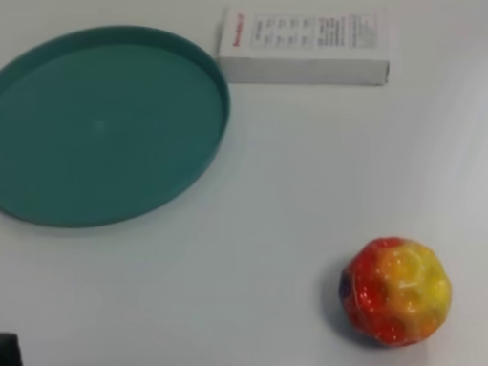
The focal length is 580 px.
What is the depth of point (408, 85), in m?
0.529
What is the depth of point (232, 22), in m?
0.544
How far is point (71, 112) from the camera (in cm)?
52.1
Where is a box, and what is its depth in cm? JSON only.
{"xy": [314, 47], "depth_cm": 51.9}
